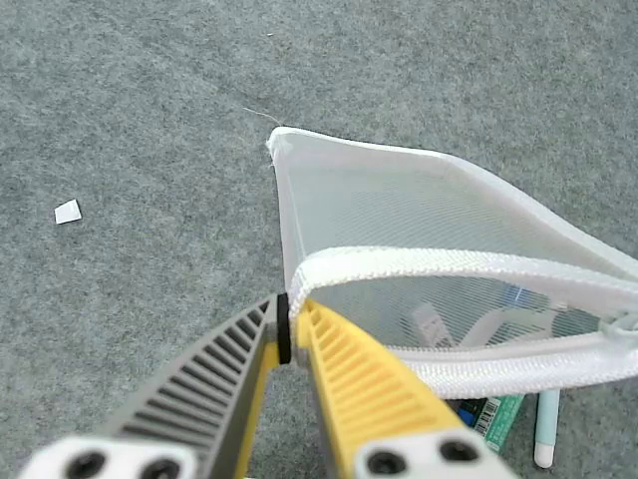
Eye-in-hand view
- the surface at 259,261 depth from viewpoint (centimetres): 28.8
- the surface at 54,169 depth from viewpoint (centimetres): 27.9
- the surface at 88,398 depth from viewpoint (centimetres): 26.1
